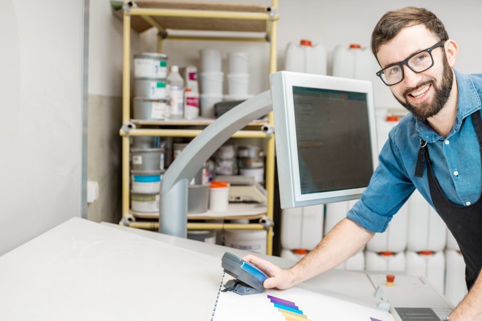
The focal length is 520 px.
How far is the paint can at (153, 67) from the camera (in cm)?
235.9
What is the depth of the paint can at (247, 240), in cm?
261.9
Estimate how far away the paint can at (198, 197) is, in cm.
234.2
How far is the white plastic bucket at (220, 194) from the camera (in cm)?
241.4
